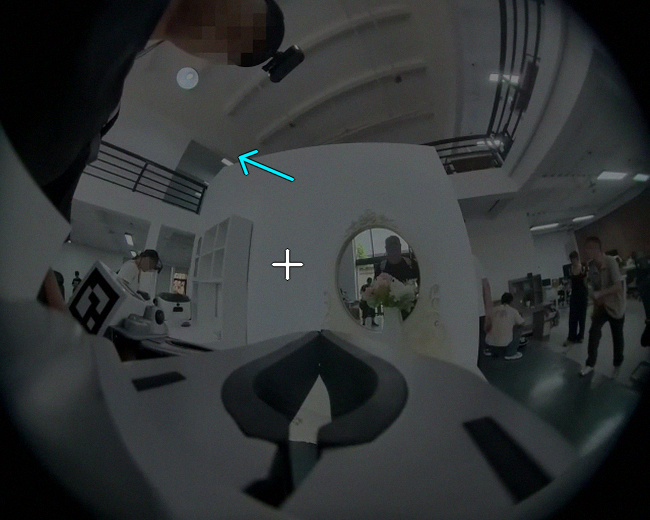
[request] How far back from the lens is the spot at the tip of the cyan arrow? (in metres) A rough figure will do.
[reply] About 4.1 metres
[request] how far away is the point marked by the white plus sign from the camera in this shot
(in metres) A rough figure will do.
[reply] About 1.1 metres
